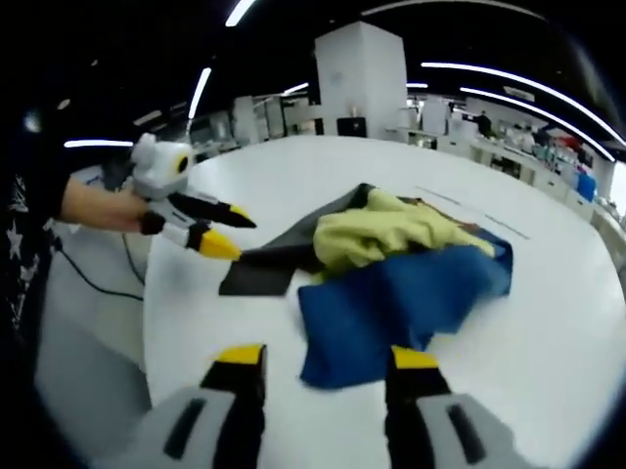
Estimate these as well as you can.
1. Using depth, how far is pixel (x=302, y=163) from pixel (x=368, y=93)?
Roughly 92.4 in.
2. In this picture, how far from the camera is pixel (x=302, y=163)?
Roughly 27.1 in.
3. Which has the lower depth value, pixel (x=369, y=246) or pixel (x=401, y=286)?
Pixel (x=401, y=286).
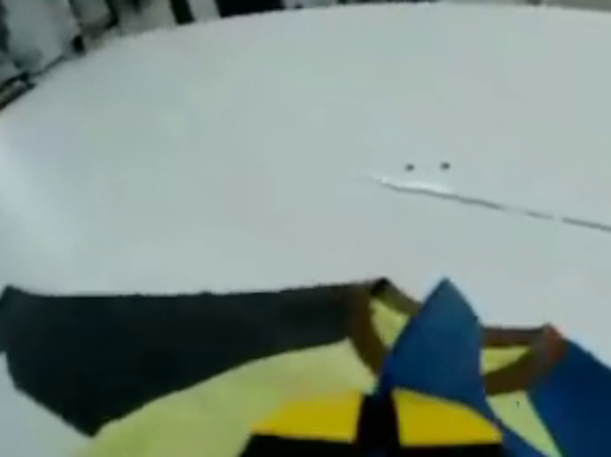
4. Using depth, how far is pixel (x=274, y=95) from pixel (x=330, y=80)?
Roughly 3.4 in.
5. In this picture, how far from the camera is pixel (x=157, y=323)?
Roughly 14.0 in.
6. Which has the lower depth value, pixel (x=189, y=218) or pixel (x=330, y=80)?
Pixel (x=189, y=218).
